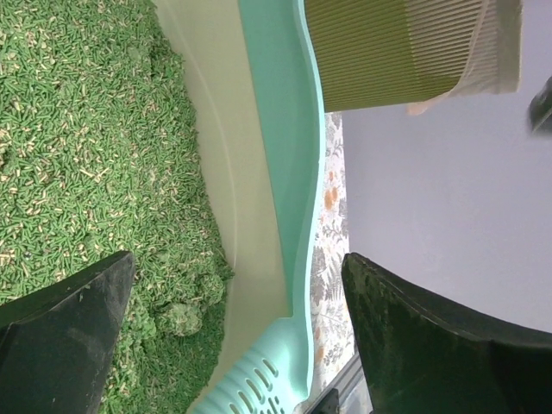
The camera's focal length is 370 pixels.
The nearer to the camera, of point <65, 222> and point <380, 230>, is point <65, 222>.
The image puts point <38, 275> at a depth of 229 millimetres.
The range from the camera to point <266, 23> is 301 millimetres.
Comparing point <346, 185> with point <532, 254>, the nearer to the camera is point <532, 254>.
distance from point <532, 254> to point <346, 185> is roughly 378 millimetres
